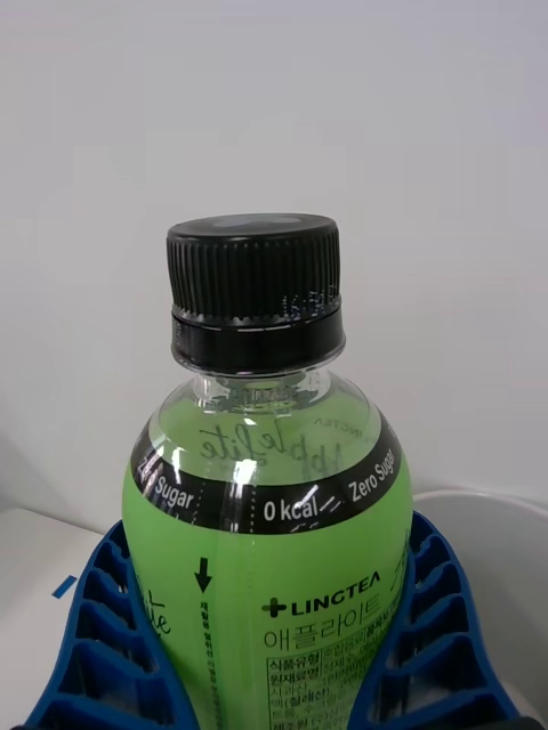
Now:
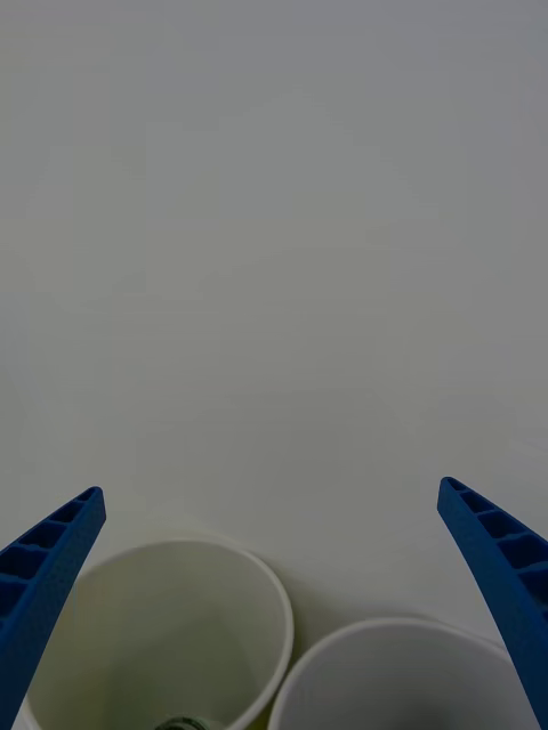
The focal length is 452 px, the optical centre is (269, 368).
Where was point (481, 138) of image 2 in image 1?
[464, 21]
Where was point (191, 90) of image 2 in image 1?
[162, 25]
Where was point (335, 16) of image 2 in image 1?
out of view
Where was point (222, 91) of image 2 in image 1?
[194, 20]
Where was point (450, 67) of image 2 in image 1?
out of view
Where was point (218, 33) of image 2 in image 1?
out of view
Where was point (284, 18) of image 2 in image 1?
out of view
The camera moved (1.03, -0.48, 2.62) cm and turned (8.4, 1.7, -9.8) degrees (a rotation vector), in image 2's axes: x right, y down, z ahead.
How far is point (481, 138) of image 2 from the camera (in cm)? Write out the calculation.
Same point in image 1: (464, 21)
Lens distortion: too large to triangulate
Depth: about 26.5 cm
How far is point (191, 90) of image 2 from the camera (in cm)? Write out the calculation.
Same point in image 1: (162, 25)
Lens distortion: too large to triangulate
Depth: about 34.7 cm
